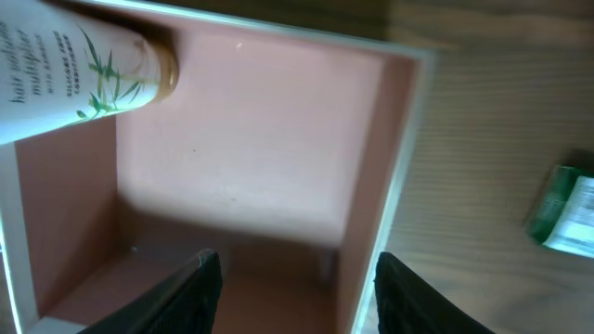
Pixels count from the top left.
Ignoring sideways offset, the green packet seen at (561, 214) is ahead of the fingertips along the approach axis by 0.09 m.
Measured sideways from the fingers, the position of the green packet seen at (561, 214) is 0.17 m right.
